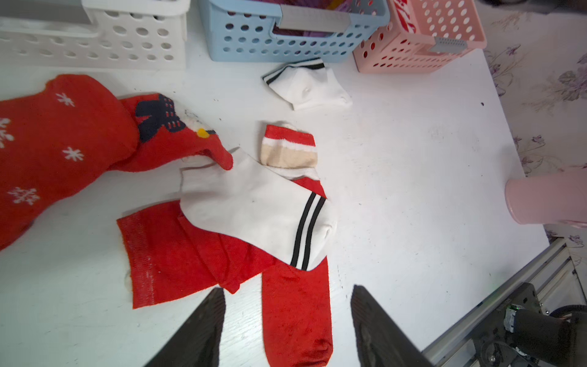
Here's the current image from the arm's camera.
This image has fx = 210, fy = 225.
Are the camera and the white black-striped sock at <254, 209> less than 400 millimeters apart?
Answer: Yes
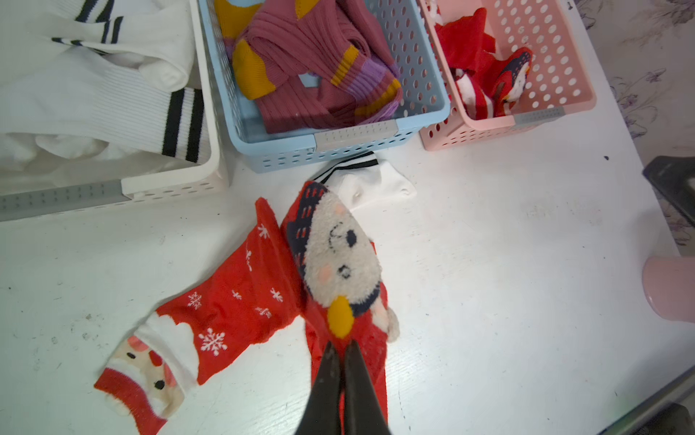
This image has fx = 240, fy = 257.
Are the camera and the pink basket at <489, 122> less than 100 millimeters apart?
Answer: No
